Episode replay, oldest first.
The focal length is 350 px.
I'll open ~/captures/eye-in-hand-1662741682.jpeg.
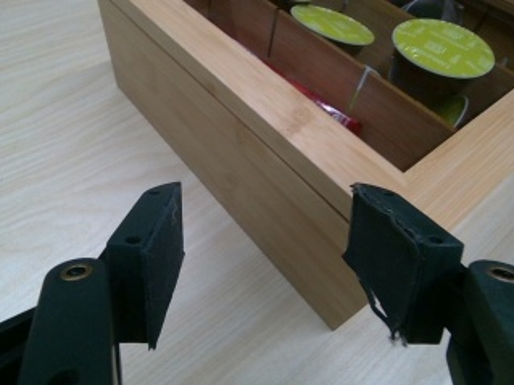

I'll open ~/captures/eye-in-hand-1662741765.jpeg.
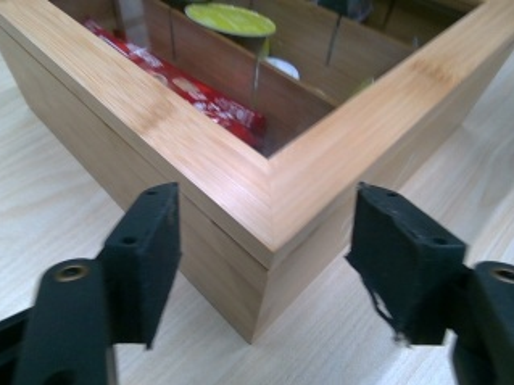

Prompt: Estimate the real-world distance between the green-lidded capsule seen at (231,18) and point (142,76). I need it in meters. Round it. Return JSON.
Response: {"result_m": 0.09}

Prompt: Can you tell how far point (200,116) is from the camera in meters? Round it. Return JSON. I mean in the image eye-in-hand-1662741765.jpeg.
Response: {"result_m": 0.12}

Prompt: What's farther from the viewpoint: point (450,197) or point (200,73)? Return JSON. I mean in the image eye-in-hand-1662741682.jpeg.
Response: {"result": "point (200,73)"}

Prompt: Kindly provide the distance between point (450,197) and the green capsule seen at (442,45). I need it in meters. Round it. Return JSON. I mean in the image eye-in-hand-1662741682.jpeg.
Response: {"result_m": 0.11}

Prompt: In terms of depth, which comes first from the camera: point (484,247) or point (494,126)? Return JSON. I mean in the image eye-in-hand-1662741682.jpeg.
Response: {"result": "point (494,126)"}

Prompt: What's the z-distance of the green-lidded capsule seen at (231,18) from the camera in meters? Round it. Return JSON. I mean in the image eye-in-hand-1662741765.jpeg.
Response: {"result_m": 0.20}

